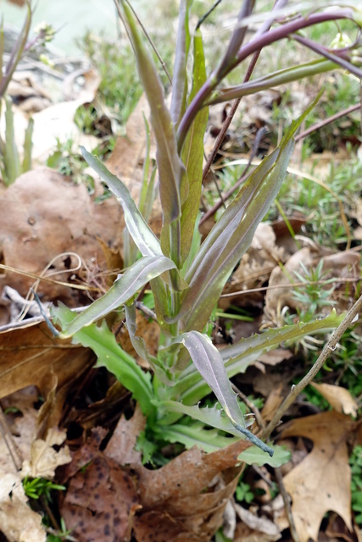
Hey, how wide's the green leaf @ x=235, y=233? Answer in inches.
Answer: That'd be about 0.8 inches.
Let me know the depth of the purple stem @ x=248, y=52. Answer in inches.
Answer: About 10.4 inches.
